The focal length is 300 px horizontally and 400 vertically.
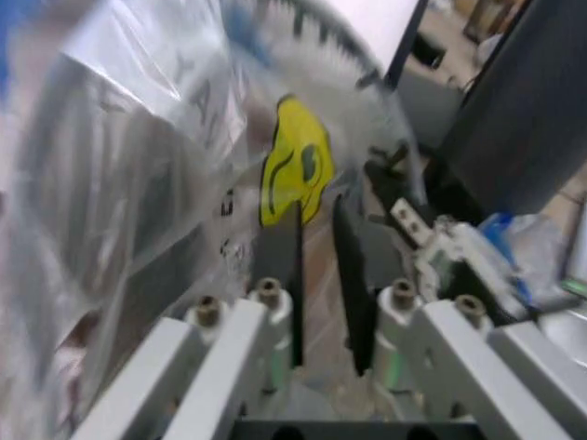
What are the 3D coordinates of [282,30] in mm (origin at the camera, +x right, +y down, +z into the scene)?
(-6, -82, 175)

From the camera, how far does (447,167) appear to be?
65.3 cm

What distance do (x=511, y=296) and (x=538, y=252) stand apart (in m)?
0.517

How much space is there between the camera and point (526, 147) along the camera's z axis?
1.803 feet

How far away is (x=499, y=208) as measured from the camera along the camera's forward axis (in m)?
0.597

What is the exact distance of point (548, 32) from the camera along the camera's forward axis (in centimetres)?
50.4

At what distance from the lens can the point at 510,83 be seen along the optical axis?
55.0cm

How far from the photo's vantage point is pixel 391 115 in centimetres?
20.9

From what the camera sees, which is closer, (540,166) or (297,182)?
(297,182)

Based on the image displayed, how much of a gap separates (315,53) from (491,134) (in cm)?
54.2

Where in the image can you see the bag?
(136, 165)

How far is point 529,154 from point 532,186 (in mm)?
50

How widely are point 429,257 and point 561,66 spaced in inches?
20.11

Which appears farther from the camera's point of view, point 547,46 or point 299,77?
point 547,46

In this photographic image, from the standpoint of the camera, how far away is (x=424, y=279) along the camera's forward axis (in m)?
0.186

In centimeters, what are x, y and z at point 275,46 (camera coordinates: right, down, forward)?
(-1.0, -7.6, 17.9)

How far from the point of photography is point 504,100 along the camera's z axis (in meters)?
0.559
